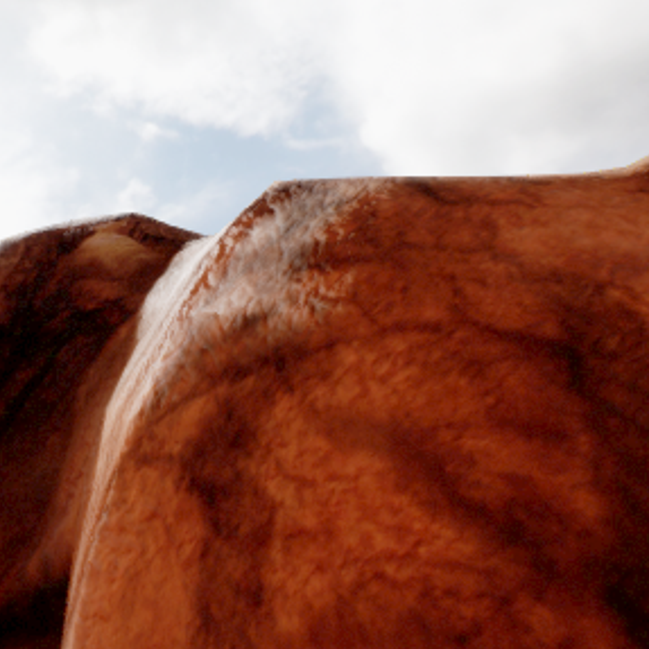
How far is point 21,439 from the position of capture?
655cm

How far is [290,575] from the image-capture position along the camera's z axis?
3039 mm

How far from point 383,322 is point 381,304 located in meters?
0.17

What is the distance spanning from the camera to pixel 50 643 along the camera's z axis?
5.06 metres

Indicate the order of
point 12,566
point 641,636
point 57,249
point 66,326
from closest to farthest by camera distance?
1. point 641,636
2. point 12,566
3. point 66,326
4. point 57,249

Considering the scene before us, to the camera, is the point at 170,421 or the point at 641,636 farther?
the point at 170,421

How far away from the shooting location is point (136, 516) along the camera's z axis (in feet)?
11.8

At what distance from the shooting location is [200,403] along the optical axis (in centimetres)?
377

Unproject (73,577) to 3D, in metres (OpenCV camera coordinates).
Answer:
(-1.47, 1.46, 4.23)

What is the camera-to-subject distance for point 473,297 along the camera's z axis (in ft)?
12.3

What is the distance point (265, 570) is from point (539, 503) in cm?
110

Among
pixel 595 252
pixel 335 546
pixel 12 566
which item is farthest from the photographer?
pixel 12 566

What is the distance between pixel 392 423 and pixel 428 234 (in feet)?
4.48

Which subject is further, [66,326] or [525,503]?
[66,326]

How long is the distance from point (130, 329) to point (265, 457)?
3305 mm

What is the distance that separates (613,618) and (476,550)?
427 mm

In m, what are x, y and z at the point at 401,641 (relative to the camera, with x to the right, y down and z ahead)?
(0.23, 1.06, 2.71)

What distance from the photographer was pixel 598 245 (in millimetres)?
4124

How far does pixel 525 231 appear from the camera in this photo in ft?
13.9

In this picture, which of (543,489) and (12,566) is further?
(12,566)

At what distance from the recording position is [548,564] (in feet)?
8.58

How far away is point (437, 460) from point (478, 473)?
16 cm

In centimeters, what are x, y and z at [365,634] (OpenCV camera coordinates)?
(11, 107, 279)
